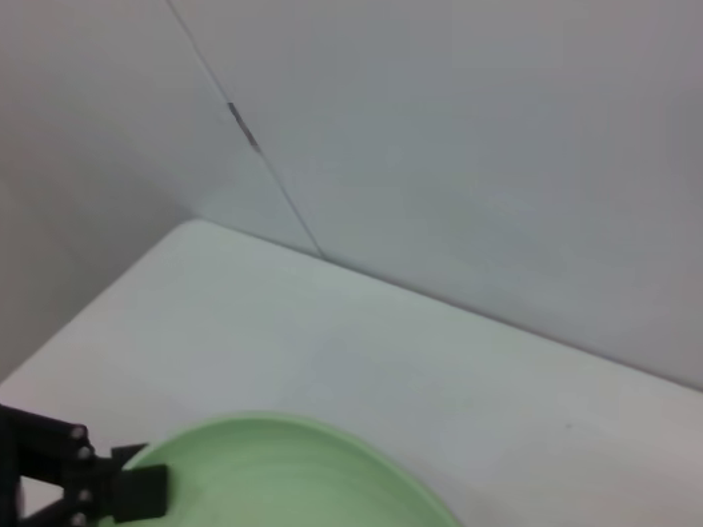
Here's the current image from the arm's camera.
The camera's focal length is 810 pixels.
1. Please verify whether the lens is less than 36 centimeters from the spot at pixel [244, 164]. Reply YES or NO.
NO.
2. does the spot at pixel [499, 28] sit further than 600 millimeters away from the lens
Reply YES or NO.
NO.
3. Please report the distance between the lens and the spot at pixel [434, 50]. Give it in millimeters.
Estimated at 389 millimeters.
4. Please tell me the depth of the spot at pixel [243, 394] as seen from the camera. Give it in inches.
Close to 23.7 inches.
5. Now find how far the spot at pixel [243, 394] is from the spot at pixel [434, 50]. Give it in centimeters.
It comes to 31.6 centimeters.
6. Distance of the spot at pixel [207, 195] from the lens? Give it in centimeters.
The spot at pixel [207, 195] sits about 76.5 centimeters away.
